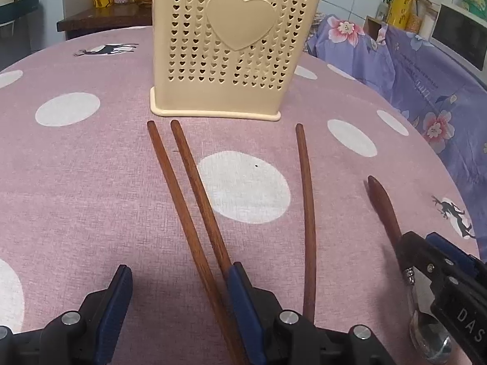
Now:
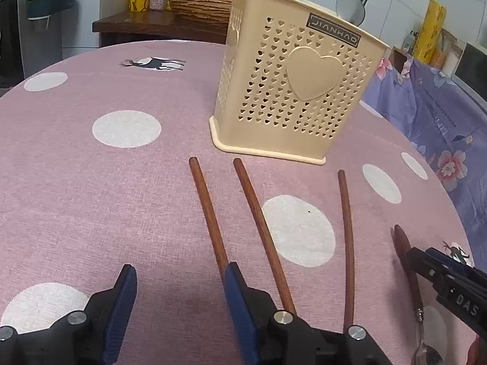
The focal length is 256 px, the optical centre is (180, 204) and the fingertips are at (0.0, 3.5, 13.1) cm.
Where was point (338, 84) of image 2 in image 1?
[273, 28]
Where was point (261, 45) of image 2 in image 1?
out of view
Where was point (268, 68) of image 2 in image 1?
[188, 21]
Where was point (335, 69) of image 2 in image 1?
[265, 11]
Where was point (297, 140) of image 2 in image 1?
[240, 95]
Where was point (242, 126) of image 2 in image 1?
[175, 87]
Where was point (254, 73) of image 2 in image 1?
[174, 28]
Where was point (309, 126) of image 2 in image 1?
[250, 78]
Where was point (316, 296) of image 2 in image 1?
[265, 257]
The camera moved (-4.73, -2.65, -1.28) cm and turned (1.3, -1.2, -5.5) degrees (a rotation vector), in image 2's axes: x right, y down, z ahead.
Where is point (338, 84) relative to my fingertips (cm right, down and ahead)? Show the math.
Match in image 1: (273, 28)
Lens distortion: too large to triangulate
Depth ≈ 17.8 cm
Right of the camera ≈ 14.1 cm
Down from the camera ≈ -10.7 cm
From the fingertips = (right, down, depth) - fingertips = (14.1, -10.7, 17.8) - (0.0, 3.5, 13.1) = (14.1, -14.2, 4.7) cm
Would the fingertips close on that exact spot? no
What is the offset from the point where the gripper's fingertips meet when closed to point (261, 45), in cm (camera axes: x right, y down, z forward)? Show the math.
Match in image 1: out of view, so can't triangulate
Depth ≈ 16.1 cm
Right of the camera ≈ 6.2 cm
Down from the camera ≈ -12.1 cm
From the fingertips = (right, down, depth) - fingertips = (6.2, -12.1, 16.1) - (0.0, 3.5, 13.1) = (6.2, -15.6, 3.0) cm
Would the fingertips close on that exact spot? no
